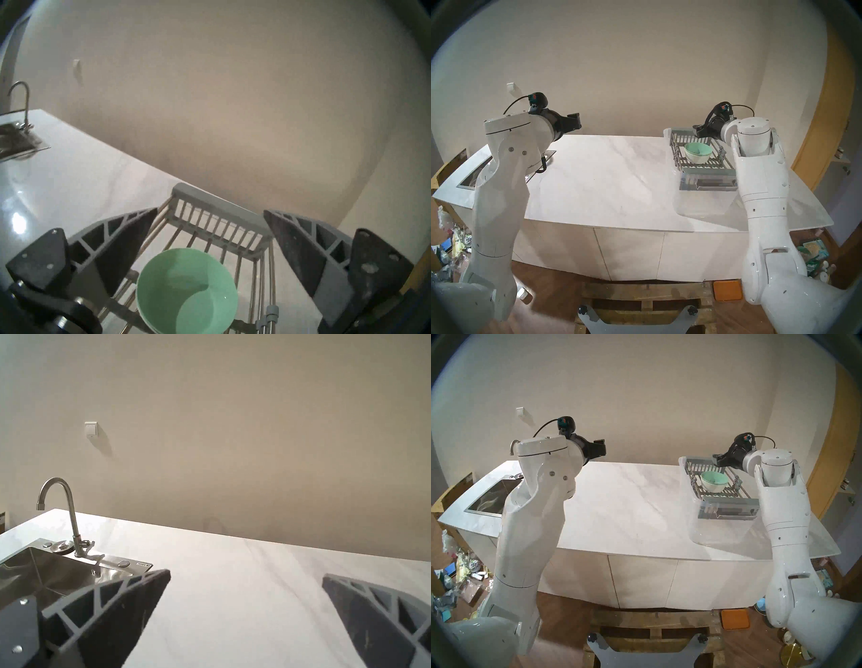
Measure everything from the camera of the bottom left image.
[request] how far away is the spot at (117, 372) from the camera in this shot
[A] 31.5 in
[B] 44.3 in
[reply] [B] 44.3 in
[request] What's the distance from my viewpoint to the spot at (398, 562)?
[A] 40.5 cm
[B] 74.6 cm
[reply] [B] 74.6 cm
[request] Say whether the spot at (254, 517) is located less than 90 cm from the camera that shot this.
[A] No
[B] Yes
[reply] [A] No
